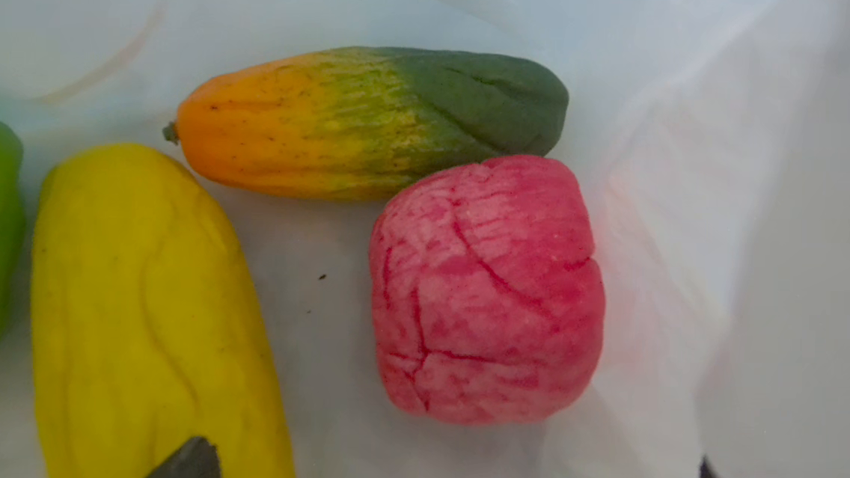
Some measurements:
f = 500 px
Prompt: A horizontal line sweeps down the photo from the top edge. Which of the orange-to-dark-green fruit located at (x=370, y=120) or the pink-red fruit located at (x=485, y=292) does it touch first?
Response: The orange-to-dark-green fruit

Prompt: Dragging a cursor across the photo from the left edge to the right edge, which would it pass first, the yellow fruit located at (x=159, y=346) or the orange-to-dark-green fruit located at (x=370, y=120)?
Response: The yellow fruit

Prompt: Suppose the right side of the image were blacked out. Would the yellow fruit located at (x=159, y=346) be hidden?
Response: No

